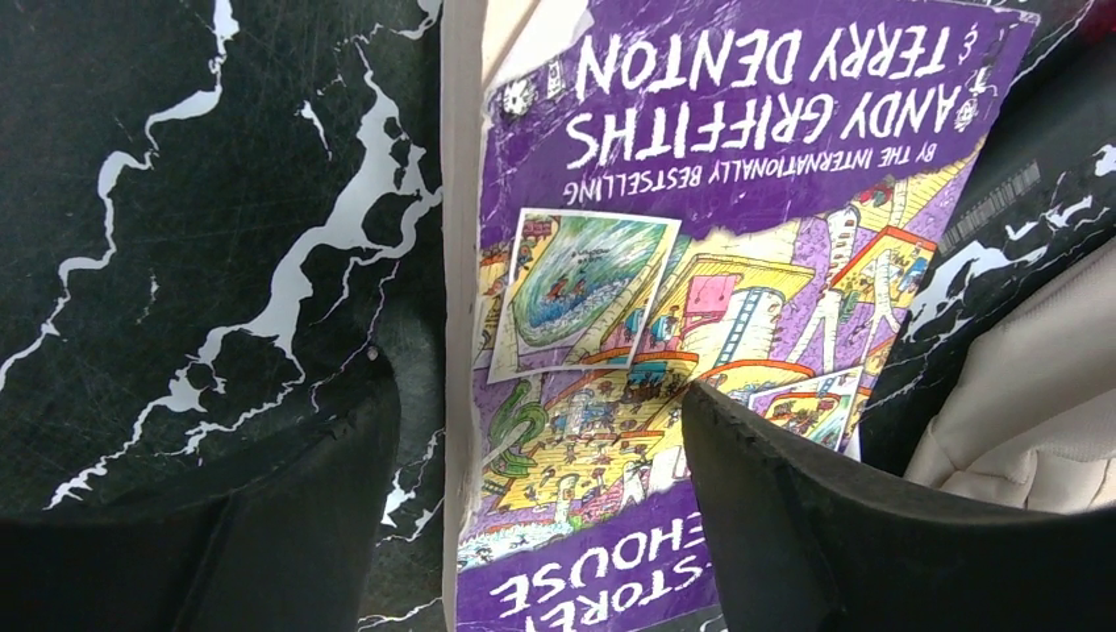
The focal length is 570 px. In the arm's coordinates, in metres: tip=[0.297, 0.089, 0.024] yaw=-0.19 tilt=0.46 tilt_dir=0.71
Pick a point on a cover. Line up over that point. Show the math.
Cover: at (698, 262)
Where the gripper would land: (538, 389)
Gap right in the image ≈ 0.033 m
Gap up in the image ≈ 0.038 m
Image right, in the arm's axes = (cos(yaw), sin(yaw)) = (cos(-0.19), sin(-0.19)) = (0.982, -0.189)
Image up, in the arm's axes = (-sin(yaw), cos(yaw)) = (0.189, 0.982)
Move = gap right · image right + gap up · image up = 0.033 · (0.982, -0.189) + 0.038 · (0.189, 0.982) = (0.040, 0.031) m
New position = tip + move = (0.297, 0.089) + (0.040, 0.031) = (0.337, 0.120) m
Distance to move = √(0.040² + 0.031²) = 0.051 m
Lined up before moving (within 0.02 m)? 0.051 ≥ 0.02, so no
